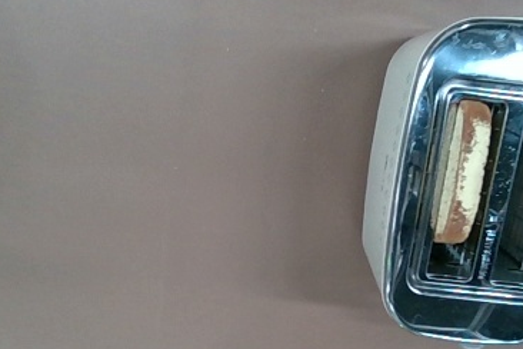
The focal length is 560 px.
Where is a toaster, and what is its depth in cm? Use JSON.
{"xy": [499, 107], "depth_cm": 41.2}
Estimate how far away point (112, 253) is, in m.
0.628
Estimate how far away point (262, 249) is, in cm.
62.5
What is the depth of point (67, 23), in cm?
55.5
